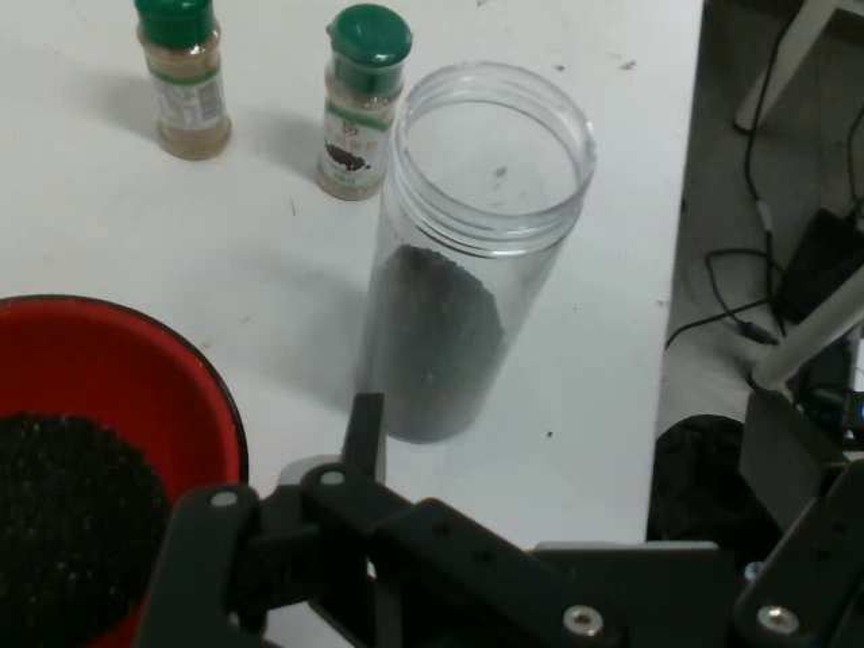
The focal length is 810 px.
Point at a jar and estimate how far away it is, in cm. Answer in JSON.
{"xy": [490, 161], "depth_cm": 25.1}
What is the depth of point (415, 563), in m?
0.112
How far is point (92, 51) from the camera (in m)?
0.467
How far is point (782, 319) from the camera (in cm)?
112.1
